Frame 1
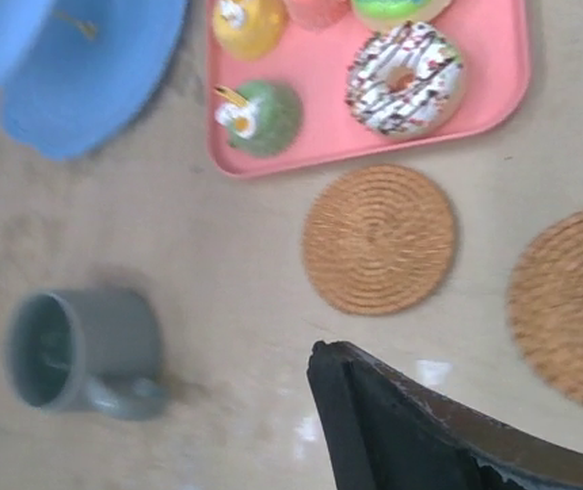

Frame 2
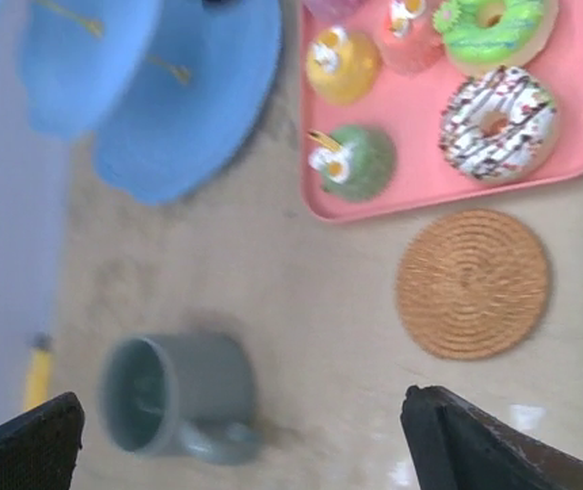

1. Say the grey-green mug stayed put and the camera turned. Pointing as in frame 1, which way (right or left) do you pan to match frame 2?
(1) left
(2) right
1
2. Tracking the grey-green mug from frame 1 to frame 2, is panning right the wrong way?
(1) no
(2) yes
1
